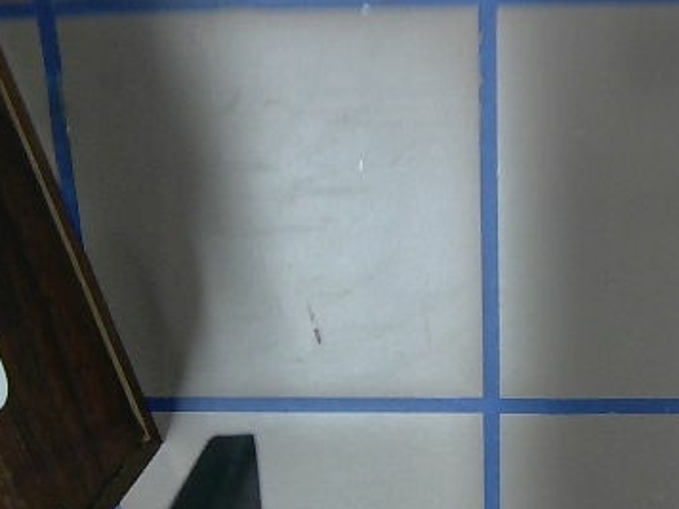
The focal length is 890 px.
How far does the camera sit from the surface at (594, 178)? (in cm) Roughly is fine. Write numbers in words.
Forty-seven centimetres
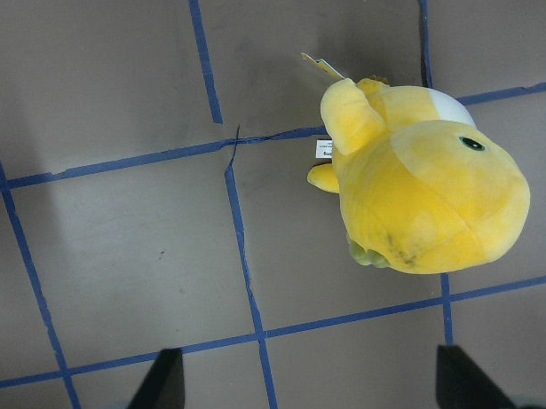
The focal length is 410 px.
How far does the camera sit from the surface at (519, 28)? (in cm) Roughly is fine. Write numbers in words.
Forty-five centimetres
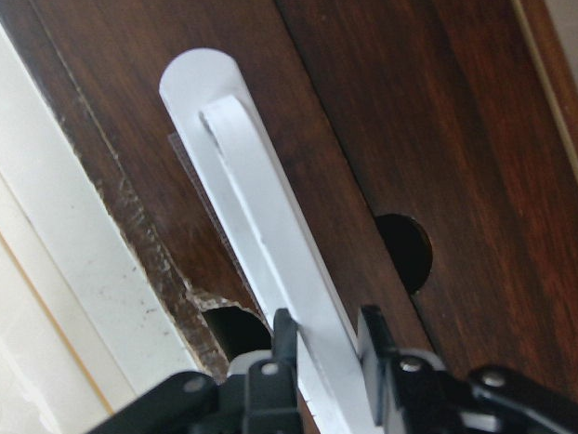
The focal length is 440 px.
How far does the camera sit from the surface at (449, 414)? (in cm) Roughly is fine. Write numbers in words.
Nine centimetres
